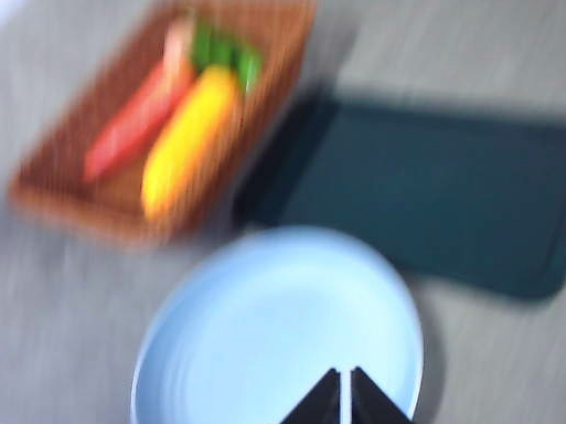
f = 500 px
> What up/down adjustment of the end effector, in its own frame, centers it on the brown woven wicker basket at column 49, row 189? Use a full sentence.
The up/down offset of the brown woven wicker basket at column 49, row 189 from the tool axis, in gripper coordinates, is 30mm down.
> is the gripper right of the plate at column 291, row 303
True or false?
True.
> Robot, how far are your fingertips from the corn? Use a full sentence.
Measured from the fingertips, the corn is 344mm away.
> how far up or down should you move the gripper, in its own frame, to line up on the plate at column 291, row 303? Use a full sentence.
The gripper's vertical error to the plate at column 291, row 303, expressed in its own frame, is 91mm down.
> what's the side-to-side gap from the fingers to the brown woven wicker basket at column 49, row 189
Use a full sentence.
Centering the tool tip on the brown woven wicker basket calls for a sideways translation of 266mm to the left.
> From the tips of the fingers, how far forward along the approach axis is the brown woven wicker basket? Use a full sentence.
Depth-wise, along the approach, the brown woven wicker basket lies in front of the fingers by 343mm.
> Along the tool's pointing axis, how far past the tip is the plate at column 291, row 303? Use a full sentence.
Projected onto the approach axis, the distance from the fingertips to the plate at column 291, row 303 comes to 231mm.
